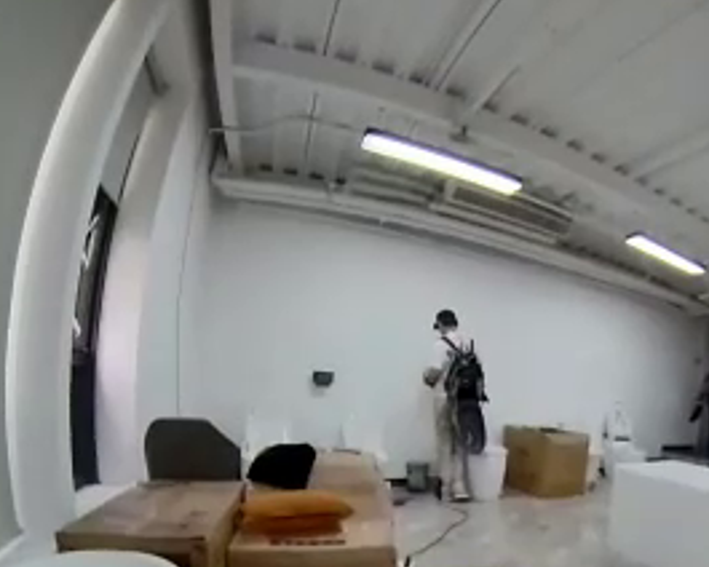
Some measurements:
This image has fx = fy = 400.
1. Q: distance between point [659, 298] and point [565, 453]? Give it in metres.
2.81
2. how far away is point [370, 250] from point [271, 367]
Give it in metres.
1.35
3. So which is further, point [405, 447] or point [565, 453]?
point [405, 447]
